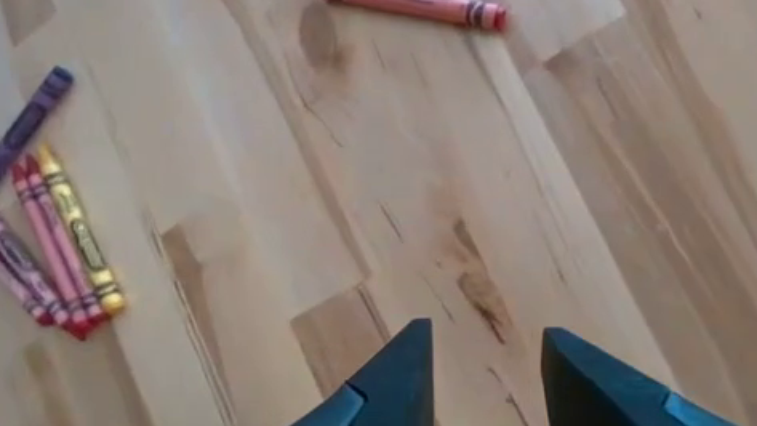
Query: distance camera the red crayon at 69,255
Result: Roughly 9.8 in
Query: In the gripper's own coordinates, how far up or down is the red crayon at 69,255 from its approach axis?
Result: 1.2 in down
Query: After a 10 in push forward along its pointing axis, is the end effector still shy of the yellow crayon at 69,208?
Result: No
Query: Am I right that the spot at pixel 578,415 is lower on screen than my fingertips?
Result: Yes
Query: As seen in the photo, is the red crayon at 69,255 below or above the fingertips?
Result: Above
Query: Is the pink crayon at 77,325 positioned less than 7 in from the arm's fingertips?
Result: No
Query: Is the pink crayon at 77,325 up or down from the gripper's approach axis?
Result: Down
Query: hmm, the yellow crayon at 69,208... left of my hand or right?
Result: Left
